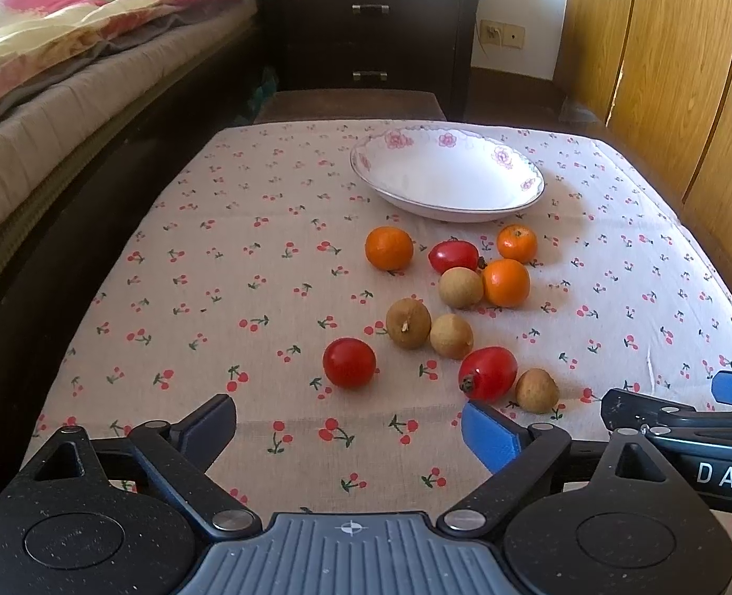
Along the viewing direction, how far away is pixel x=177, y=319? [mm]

250

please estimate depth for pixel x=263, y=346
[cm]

24.1

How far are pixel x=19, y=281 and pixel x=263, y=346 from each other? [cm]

19.6

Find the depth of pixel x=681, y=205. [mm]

709

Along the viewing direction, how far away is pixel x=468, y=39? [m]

0.882

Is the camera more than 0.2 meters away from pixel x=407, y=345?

Yes.

